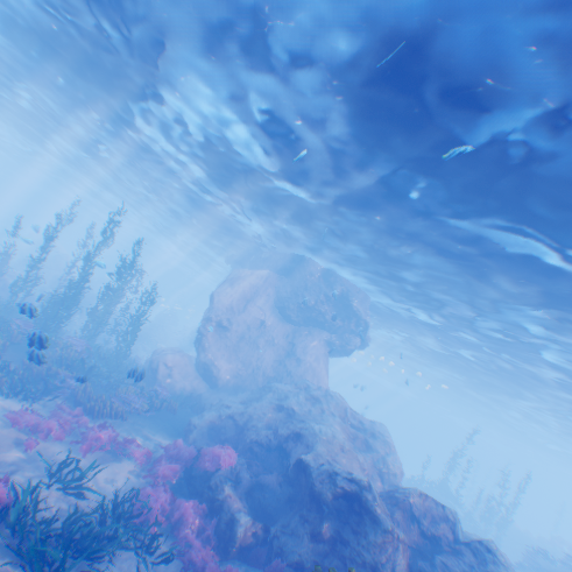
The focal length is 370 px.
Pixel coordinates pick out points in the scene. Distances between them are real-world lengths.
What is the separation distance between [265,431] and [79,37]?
16.8 m

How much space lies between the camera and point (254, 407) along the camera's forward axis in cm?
1687

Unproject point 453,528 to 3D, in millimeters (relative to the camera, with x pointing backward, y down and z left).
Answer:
(-10688, 7224, -4965)

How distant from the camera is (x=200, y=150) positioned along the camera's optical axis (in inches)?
734

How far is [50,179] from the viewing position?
5465cm

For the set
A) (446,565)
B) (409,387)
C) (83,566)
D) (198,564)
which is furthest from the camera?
(409,387)

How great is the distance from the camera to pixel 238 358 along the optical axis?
22.5 meters

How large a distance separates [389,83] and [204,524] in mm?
12543

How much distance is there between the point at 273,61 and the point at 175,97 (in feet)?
20.0

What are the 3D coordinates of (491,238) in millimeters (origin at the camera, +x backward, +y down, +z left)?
(-13168, -1554, -6964)

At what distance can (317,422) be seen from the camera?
15.2 meters

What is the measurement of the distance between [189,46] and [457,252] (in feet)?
39.0

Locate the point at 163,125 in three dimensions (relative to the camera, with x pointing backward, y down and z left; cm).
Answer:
(-1813, -751, 583)

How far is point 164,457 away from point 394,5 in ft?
44.3

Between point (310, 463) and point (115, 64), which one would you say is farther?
point (115, 64)

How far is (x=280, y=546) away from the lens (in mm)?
9393

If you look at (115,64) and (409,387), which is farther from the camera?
(409,387)

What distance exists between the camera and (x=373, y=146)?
11926 mm

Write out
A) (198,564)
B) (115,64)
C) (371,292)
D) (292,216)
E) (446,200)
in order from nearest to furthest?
(198,564) → (446,200) → (115,64) → (292,216) → (371,292)

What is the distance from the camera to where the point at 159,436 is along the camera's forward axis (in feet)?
46.2

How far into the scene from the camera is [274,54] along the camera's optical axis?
1057cm

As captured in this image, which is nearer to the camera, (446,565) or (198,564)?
(198,564)

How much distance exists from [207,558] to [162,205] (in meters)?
29.7
